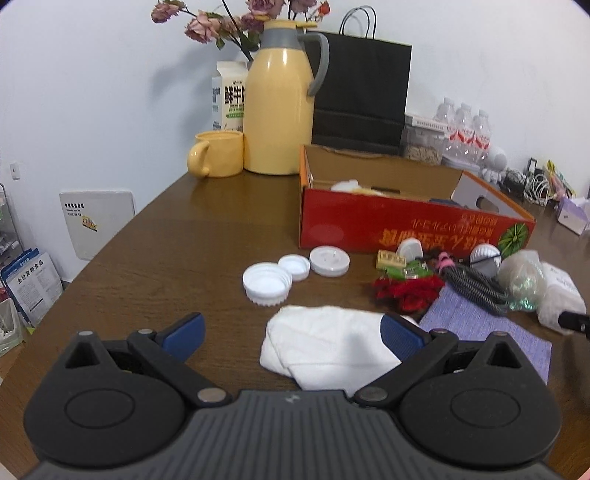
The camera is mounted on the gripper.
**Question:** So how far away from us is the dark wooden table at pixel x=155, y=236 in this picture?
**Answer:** 30.8 centimeters.

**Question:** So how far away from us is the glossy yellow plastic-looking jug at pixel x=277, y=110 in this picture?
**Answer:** 45.8 centimeters.

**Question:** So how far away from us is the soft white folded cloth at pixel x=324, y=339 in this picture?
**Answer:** 18.4 centimeters.

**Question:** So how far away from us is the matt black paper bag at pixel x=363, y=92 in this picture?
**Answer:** 55.8 centimeters.

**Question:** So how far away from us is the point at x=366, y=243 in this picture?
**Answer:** 29.3 centimeters.

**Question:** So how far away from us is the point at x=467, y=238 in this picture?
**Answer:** 28.5 centimeters.

